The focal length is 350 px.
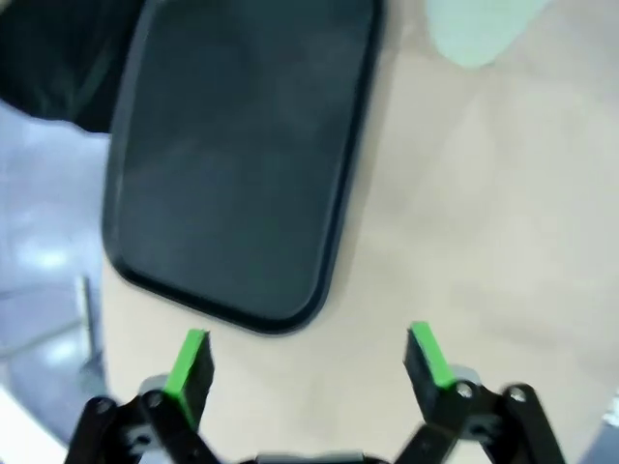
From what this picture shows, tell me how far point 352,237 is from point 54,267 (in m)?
1.998

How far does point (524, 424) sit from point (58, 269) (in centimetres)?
212.3

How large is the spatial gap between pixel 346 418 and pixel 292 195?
0.708ft

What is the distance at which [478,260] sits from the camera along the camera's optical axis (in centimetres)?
25.7

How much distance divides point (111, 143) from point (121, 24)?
0.514 ft

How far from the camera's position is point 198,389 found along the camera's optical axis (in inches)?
4.43

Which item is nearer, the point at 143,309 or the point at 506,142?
the point at 506,142

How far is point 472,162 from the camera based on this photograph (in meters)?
0.248

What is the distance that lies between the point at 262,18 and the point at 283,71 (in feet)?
0.196

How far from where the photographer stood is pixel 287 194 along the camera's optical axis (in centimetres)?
29.0

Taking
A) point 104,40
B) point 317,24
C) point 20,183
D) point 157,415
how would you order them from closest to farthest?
point 157,415
point 317,24
point 104,40
point 20,183

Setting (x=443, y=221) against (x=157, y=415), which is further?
(x=443, y=221)

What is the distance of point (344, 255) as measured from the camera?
0.287 m

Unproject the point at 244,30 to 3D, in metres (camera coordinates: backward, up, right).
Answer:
(-0.278, 0.190, -0.059)

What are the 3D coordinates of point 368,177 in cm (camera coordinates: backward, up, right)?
(-27.3, 4.8, 4.7)

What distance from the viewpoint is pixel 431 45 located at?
24.1cm

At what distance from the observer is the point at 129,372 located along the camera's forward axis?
0.384 meters

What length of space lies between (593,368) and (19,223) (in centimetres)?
257.7

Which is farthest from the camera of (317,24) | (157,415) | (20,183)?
(20,183)

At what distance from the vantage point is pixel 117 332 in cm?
37.8

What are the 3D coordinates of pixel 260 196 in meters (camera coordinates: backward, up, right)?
(-0.296, 0.035, -0.041)

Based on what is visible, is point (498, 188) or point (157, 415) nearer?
point (157, 415)

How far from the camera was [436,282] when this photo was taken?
0.269 m
